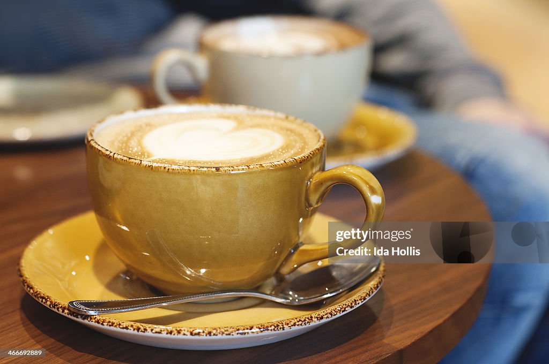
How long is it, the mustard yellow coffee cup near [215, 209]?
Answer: Approx. 12.1 cm
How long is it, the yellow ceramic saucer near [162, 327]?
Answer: Approx. 14.6 cm
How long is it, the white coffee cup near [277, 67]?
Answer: Approx. 13.9 cm
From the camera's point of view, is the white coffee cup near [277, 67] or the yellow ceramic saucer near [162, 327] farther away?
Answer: The white coffee cup
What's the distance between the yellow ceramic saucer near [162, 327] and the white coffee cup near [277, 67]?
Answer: Approx. 25.1 cm
